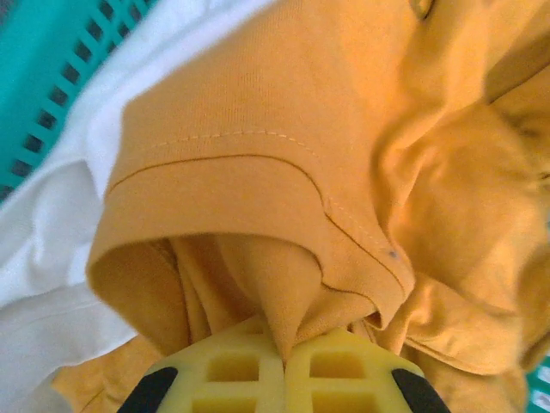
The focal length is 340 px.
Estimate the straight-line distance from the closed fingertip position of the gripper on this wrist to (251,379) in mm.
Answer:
25

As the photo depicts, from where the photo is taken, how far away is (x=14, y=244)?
115 mm

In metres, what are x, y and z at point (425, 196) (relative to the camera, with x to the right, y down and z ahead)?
(0.060, -0.004, 0.138)

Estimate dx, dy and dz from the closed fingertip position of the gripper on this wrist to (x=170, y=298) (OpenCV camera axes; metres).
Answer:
(-0.031, -0.010, 0.000)

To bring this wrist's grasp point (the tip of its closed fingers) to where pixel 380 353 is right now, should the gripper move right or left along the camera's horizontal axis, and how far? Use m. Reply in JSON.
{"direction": "right", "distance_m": 0.019}

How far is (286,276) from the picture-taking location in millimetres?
68

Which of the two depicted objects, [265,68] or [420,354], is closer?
[265,68]

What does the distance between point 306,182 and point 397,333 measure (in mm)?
74

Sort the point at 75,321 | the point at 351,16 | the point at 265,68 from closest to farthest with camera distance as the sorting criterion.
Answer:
the point at 265,68 → the point at 351,16 → the point at 75,321

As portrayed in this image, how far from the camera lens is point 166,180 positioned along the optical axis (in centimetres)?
6.8

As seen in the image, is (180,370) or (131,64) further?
(131,64)

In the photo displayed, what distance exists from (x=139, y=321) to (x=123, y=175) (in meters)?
0.04

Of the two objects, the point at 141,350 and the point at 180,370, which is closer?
the point at 180,370

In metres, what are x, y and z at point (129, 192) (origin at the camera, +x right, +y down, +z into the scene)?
(-0.031, -0.003, 0.069)

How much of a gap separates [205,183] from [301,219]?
2.1cm

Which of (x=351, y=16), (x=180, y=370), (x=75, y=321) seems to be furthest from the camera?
(x=75, y=321)

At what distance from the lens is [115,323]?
5.42 inches

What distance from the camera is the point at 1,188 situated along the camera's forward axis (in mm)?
121

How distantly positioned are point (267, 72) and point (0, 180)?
107 mm

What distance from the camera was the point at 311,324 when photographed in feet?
0.25

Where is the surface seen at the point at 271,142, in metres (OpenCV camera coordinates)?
(-0.002, -0.014, 0.074)

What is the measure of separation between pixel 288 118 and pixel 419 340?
9.5 cm

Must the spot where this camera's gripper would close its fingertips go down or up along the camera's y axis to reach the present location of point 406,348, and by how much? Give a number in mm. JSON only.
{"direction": "down", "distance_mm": 23}

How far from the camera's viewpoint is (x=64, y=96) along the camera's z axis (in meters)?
0.13

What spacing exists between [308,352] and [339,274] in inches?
0.83

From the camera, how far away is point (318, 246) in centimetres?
7.3

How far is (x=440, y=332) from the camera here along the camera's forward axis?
0.12 meters
